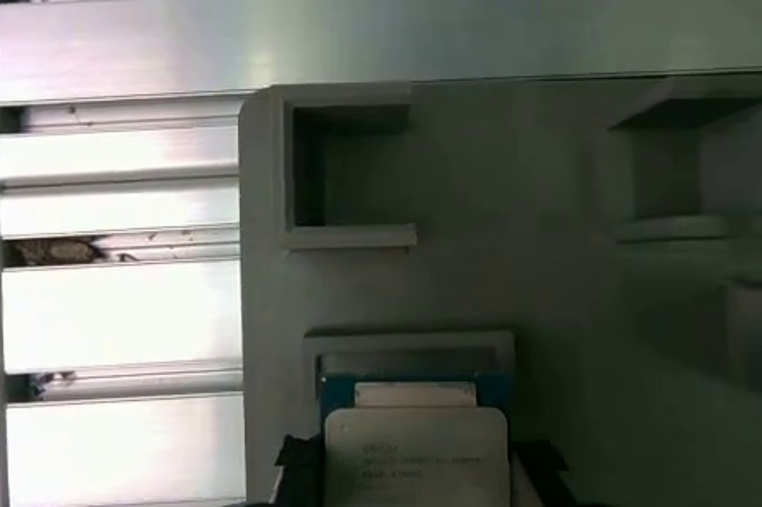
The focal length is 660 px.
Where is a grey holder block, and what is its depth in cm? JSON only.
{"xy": [711, 149], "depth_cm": 18.4}
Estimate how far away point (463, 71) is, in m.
0.20
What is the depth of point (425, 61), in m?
0.20
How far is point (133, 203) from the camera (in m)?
0.19
